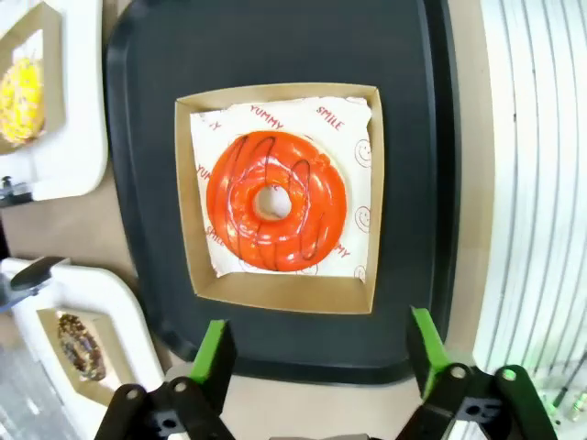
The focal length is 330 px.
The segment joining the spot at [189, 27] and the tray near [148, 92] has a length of 6.3 centimeters.
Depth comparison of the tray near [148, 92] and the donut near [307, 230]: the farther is the tray.
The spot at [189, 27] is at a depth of 21.6 centimeters.
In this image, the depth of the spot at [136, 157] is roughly 25.8 centimeters.
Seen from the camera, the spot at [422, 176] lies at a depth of 21.3 centimeters.
